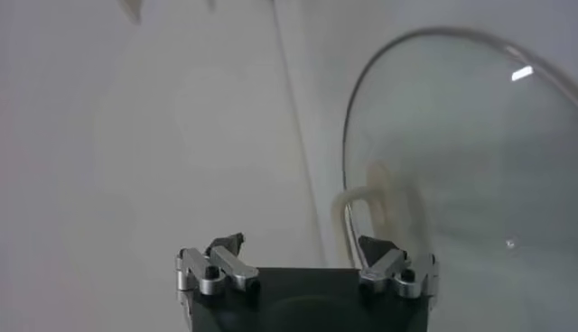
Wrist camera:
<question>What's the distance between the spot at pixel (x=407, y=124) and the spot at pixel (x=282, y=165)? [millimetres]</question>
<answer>Roughly 336 mm in a straight line.</answer>
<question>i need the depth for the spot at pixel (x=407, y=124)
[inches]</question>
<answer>Somewhere near 9.0 in.</answer>
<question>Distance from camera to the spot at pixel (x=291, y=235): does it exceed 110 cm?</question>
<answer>no</answer>
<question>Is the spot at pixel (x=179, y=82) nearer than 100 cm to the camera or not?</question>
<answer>yes</answer>
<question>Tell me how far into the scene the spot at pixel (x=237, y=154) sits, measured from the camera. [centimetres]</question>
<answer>Its depth is about 53.5 cm.</answer>
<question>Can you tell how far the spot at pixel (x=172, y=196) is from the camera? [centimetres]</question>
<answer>51.6 cm or so.</answer>
